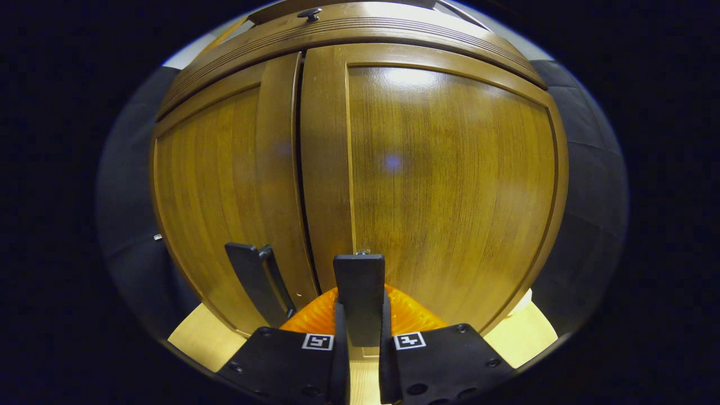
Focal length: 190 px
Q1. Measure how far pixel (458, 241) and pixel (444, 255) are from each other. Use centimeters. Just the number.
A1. 2.4

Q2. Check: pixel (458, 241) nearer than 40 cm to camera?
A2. Yes.

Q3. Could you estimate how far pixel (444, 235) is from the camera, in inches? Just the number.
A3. 6.6

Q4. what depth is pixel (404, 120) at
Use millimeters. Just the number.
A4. 132

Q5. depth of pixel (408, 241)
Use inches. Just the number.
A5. 6.8

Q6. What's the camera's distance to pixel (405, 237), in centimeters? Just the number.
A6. 17.0

